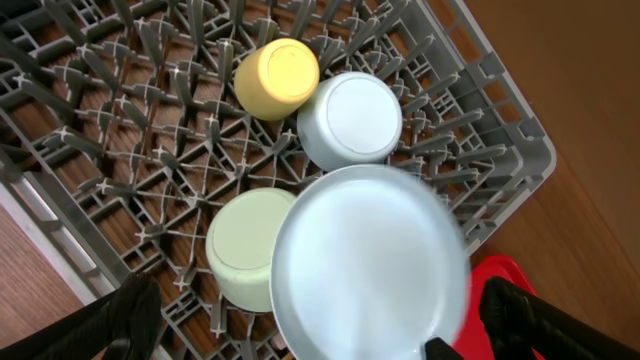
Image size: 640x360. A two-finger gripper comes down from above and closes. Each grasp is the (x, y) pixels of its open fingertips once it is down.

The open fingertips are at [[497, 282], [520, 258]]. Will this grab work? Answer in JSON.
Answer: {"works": true}

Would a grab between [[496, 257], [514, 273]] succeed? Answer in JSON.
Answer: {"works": false, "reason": "too_narrow"}

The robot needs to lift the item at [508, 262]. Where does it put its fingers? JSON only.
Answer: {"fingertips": [[501, 278], [509, 252]]}

